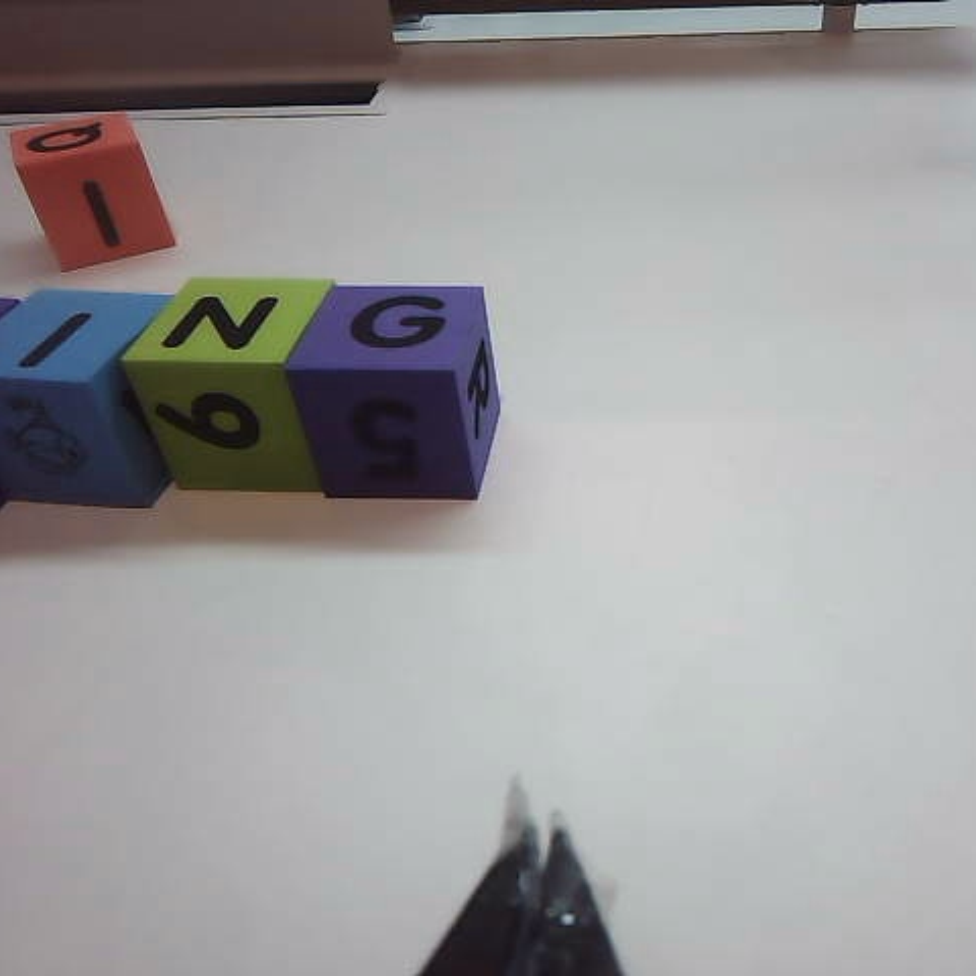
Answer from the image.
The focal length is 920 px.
the magenta block seen at x=391, y=364 L/R of the jaws	Left
lateral move to align with the blue block seen at x=59, y=432	Left: 6.6 inches
forward TCP travel left to the magenta block seen at x=391, y=364	7.3 inches
